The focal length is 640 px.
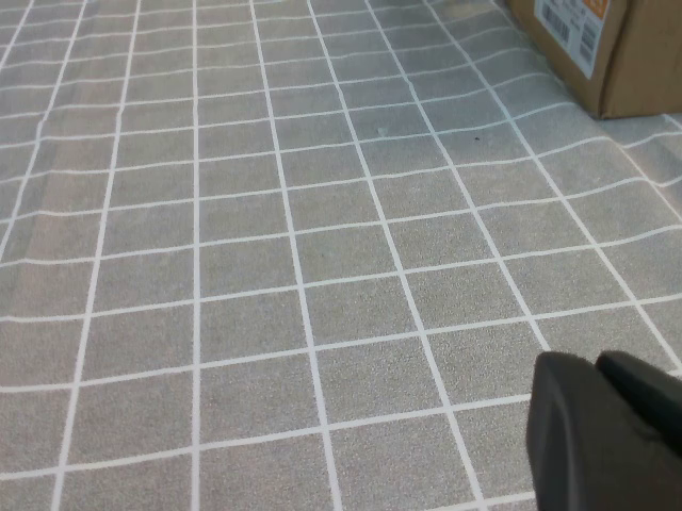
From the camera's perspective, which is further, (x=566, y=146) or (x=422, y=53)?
(x=422, y=53)

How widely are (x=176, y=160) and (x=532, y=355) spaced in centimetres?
23.2

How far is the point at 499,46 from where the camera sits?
1.532 ft

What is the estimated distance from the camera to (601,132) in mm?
379

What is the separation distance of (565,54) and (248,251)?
0.25 metres

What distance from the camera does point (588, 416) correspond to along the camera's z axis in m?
0.09

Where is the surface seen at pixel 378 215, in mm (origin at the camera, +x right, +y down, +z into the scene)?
(22, -28, 336)

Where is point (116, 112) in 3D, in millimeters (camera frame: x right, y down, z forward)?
(-144, -103, 425)

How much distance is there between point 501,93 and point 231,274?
8.80 inches

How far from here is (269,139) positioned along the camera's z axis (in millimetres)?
394

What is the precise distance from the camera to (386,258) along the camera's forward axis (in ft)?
1.02

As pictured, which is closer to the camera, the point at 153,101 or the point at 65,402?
the point at 65,402

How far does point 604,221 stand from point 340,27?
283mm

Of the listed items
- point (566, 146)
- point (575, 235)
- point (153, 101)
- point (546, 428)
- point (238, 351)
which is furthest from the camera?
point (153, 101)

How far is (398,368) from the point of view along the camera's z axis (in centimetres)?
26.3

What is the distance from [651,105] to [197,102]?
28.4cm

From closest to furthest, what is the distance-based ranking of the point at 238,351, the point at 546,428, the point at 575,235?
the point at 546,428, the point at 238,351, the point at 575,235

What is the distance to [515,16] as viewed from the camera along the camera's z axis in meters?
0.50

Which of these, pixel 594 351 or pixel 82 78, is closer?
pixel 594 351

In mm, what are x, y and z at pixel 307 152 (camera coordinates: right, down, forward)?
(-18, -70, 382)

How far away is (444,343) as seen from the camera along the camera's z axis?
0.27m

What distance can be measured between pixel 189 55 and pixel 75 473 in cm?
34.1

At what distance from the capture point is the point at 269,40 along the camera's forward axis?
497 mm
